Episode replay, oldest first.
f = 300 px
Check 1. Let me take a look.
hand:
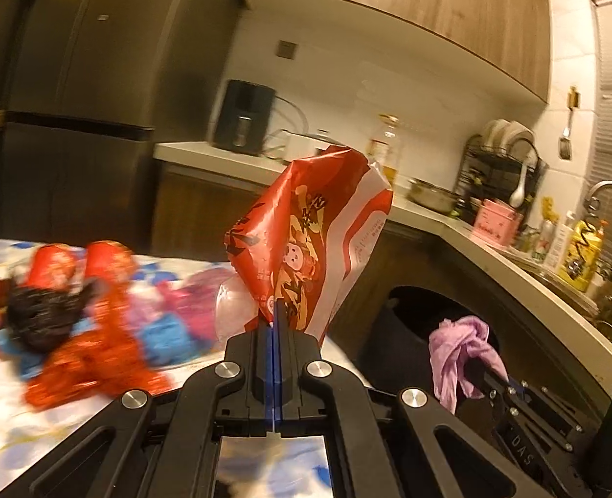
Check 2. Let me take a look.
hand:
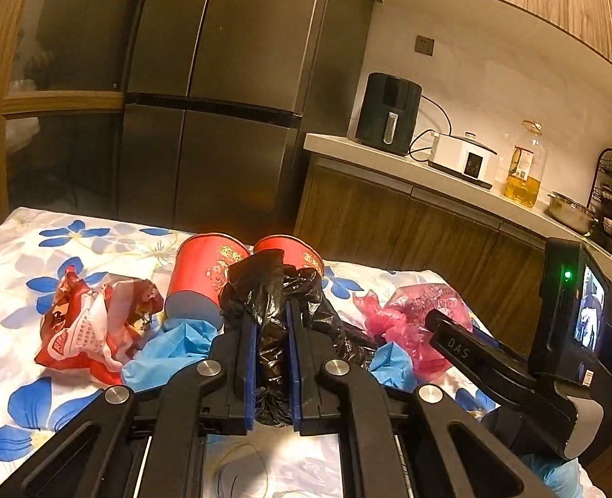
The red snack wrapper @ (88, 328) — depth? About 0.138 meters from the camera.
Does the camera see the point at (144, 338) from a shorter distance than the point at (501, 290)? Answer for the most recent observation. yes
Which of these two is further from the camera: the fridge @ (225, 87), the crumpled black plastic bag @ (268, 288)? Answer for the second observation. The fridge is further.
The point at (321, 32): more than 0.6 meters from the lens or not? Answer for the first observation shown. yes
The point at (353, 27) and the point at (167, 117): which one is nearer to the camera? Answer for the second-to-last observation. The point at (167, 117) is nearer.
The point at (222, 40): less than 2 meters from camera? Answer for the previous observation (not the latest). yes
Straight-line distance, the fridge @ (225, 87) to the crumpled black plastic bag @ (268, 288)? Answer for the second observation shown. My estimate is 0.814 meters.
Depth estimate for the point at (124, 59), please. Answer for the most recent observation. That's 0.867 meters.
